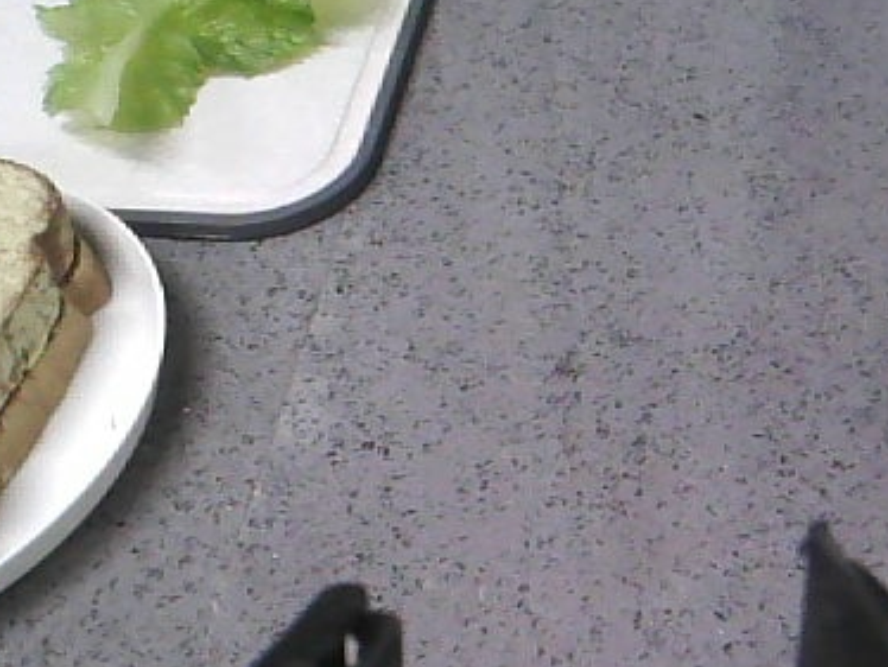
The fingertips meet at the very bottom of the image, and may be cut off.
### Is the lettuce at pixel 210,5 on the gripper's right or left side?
Pretty sure it's left.

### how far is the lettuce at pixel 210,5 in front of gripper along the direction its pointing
Approximately 14.9 in.

